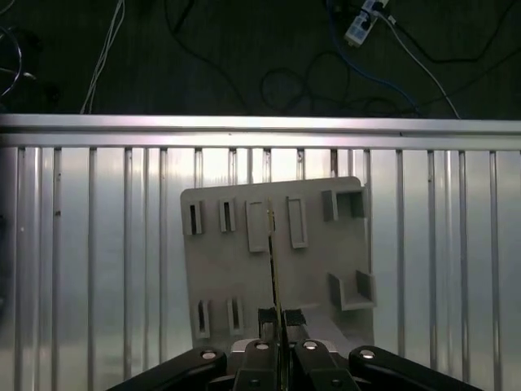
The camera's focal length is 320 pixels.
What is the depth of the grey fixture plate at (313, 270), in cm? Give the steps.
True size: about 20.6 cm
Edge pixels: (187, 271), (367, 257)
Size in the image = sqrt((367 - 187)^2 + (271 - 257)^2) = 181 px
Depth = focal length * true size / size in the image = 320 * 20.6 / 181 = 36.4 cm
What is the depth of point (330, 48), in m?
1.245
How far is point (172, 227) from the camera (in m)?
0.369
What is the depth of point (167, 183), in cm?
37.0
